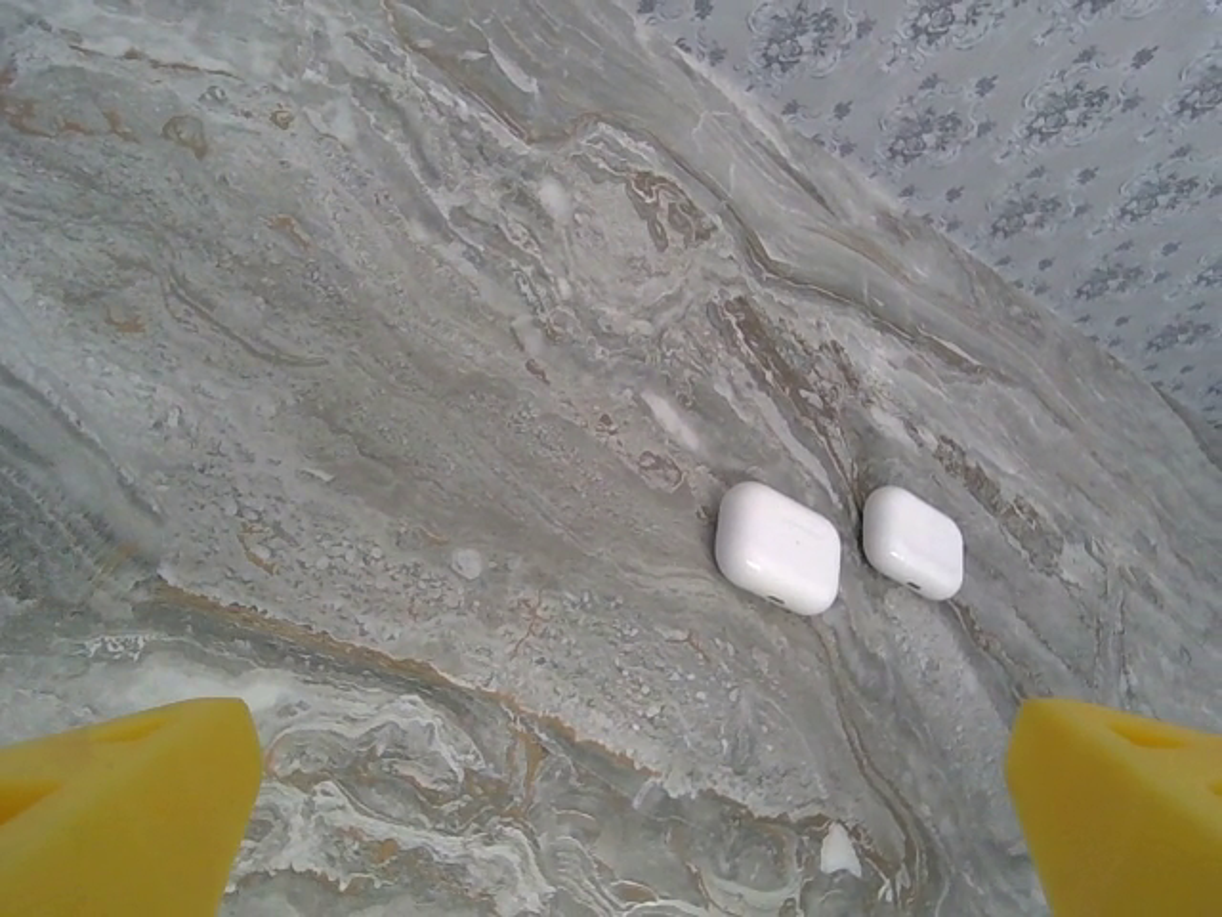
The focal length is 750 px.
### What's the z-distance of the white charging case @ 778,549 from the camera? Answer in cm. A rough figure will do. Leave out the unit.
29

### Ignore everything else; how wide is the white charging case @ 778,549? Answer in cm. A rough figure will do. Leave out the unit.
5

